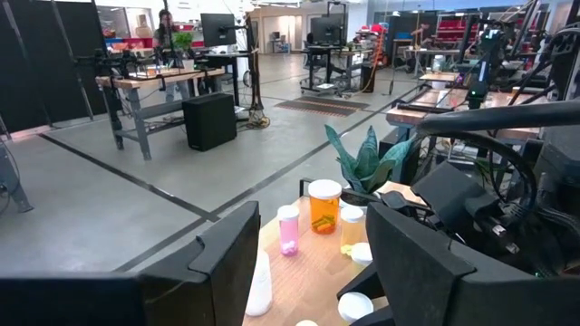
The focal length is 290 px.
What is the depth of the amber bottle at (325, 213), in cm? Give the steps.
Real size ≈ 7.8 cm
Edge pixels: (325, 179), (325, 234)
Apparent size = 234 - 179 = 55 px
Distance from the camera = focal length · real size / apparent size = 290 · 7.8 / 55 = 41.1 cm
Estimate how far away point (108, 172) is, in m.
2.93
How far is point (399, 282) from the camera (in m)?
0.08
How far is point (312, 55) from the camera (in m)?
5.44
